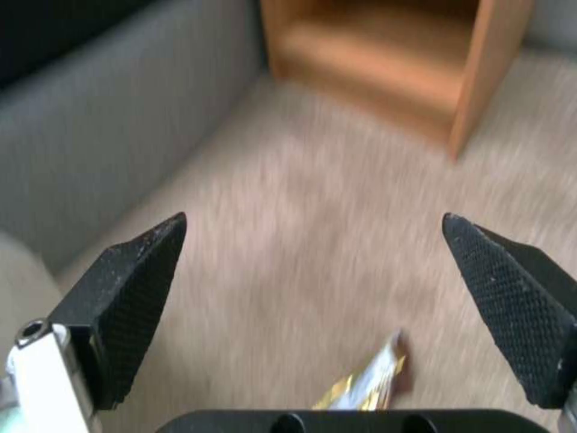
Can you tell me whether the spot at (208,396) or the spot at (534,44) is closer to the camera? the spot at (208,396)
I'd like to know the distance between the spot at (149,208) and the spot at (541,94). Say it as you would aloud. sixty-eight centimetres
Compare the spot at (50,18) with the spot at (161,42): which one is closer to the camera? the spot at (50,18)
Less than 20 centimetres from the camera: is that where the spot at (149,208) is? no
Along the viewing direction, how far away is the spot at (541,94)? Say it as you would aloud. fifty centimetres
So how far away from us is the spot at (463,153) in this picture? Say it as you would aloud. forty-six centimetres
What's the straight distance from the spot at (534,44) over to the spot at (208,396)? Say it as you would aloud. seventy-six centimetres
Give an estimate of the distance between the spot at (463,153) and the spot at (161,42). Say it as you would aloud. fifty-one centimetres
